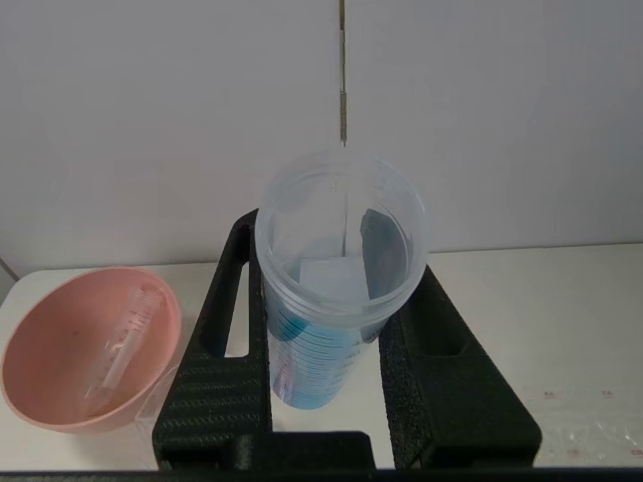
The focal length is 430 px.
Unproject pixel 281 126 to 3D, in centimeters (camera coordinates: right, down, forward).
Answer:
(-3.4, -9.7, 36.2)

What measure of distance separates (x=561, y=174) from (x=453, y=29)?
7.21 inches

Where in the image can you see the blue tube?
(333, 282)

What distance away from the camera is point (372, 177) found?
99 mm

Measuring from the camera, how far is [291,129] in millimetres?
365

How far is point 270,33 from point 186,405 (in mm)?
295

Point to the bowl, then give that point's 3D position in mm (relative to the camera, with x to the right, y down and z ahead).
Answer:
(58, 402), at (-229, 141, 356)

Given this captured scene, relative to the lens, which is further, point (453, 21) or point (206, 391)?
point (453, 21)

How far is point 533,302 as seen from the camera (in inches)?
17.35

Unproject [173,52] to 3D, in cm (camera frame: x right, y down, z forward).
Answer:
(-11.0, -14.0, 30.9)

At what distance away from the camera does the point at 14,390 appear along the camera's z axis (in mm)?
318

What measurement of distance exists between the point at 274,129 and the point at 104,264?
275 mm

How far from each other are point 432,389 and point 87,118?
36.9cm

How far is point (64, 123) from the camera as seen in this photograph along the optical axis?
0.35m

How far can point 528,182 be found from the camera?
1.372 feet

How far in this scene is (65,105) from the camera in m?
0.33

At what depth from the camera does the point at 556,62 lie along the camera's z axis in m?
0.33

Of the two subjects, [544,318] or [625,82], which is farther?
[544,318]
